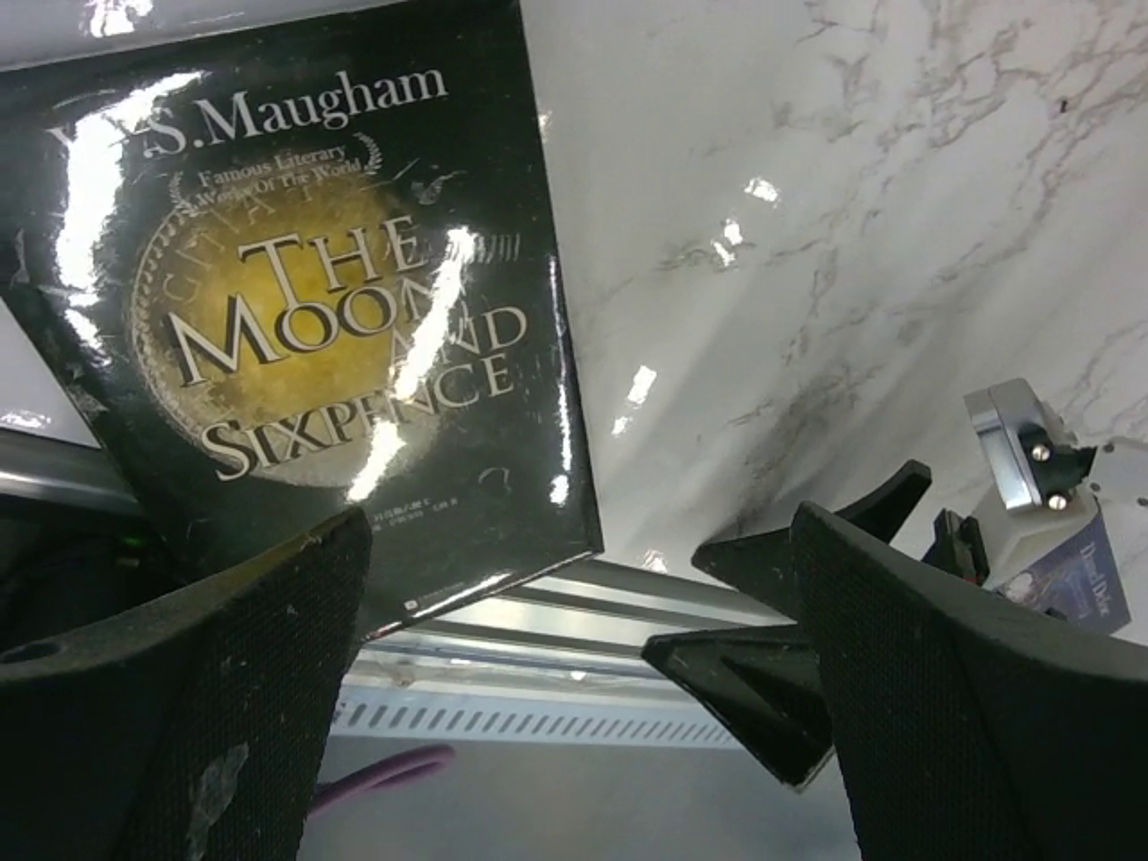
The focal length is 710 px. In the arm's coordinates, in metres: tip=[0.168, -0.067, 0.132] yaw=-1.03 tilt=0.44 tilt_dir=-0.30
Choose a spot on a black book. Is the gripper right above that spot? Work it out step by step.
Black book: at (280, 273)
Spot straight below the gripper: (475, 325)
Offset right in the image ≈ -0.055 m
Offset up in the image ≈ 0.026 m
Image right, in the arm's axes = (cos(yaw), sin(yaw)) = (cos(-1.03), sin(-1.03)) = (0.515, -0.857)
Image up, in the arm's axes = (-sin(yaw), cos(yaw)) = (0.857, 0.515)
Move = offset right · image right + offset up · image up = -0.055 · (0.515, -0.857) + 0.026 · (0.857, 0.515) = (-0.006, 0.061) m
Goal = tip + move = (0.168, -0.067) + (-0.006, 0.061) = (0.162, -0.006) m
Distance to move = √((-0.006)² + 0.061²) = 0.061 m
Lined up (within 0.02 m)? 0.061 ≥ 0.02, so no
